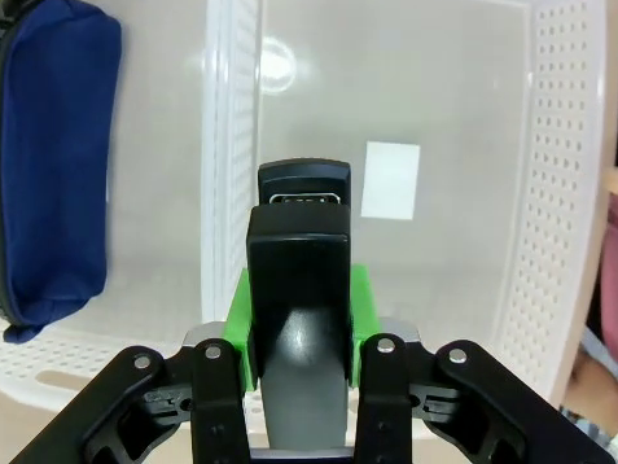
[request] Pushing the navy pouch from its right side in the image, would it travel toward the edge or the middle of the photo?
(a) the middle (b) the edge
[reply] b
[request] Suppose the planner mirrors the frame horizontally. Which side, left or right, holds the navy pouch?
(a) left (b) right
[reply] b
